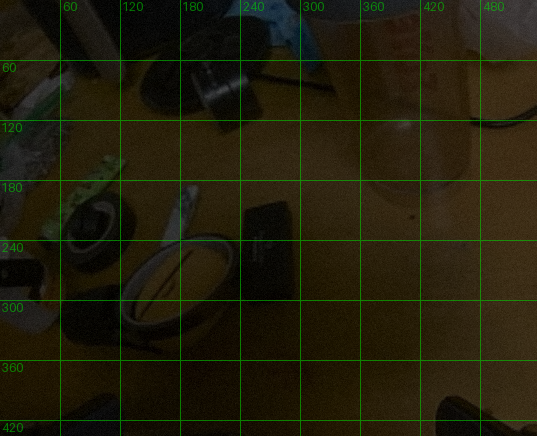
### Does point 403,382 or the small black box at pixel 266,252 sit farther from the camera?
small black box at pixel 266,252

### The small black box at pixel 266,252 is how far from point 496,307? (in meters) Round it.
0.15

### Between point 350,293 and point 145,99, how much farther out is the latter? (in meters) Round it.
0.20

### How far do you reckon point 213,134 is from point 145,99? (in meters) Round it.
0.11

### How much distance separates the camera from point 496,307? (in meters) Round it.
0.25

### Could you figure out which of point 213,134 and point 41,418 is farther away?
point 213,134

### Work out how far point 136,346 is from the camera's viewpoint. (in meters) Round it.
0.29

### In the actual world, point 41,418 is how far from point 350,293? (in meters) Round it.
0.25

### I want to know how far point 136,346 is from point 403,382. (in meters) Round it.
0.17

